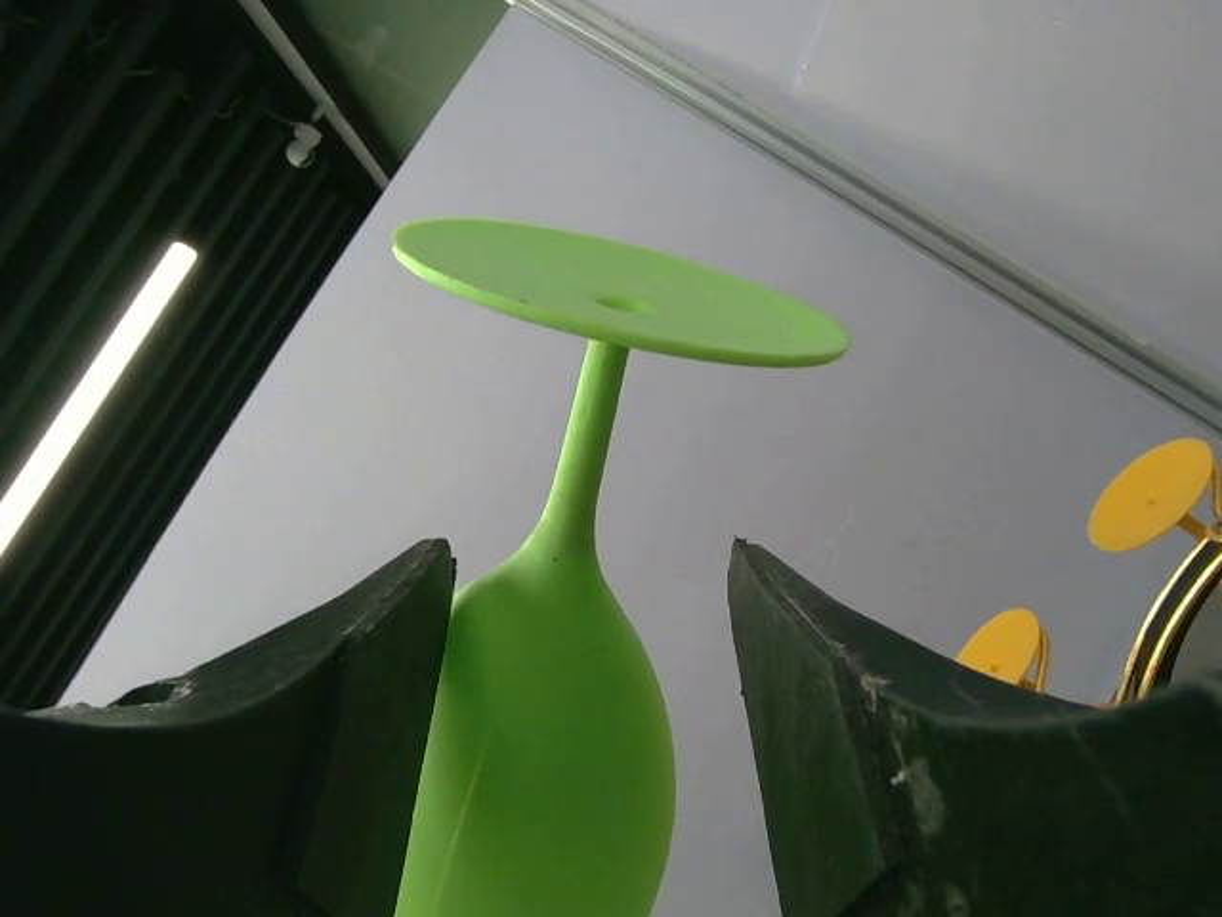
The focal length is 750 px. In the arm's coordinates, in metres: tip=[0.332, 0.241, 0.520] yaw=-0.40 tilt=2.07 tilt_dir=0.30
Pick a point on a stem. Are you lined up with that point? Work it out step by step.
Stem: pixel (569, 514)
Going straight down, the gripper lands at: (589, 557)
Offset right in the picture ≈ 0.004 m
Offset up in the picture ≈ -0.007 m (as if seen from straight overhead; perspective puts the point's pixel above the landing spot)
Picture right, in the arm's axes = (cos(yaw), sin(yaw)) = (cos(-0.40), sin(-0.40)) = (0.921, -0.389)
Picture up, in the arm's axes = (-sin(yaw), cos(yaw)) = (0.389, 0.921)
Move = offset right · picture right + offset up · picture up = 0.004 · (0.921, -0.389) + (-0.007) · (0.389, 0.921) = (0.001, -0.008) m
Target = tip + move = (0.332, 0.241) + (0.001, -0.008) = (0.333, 0.233) m
Length of the move = √(0.001² + (-0.008)²) = 0.008 m
Lined up (within 0.02 m)? 0.008 < 0.02, so yes
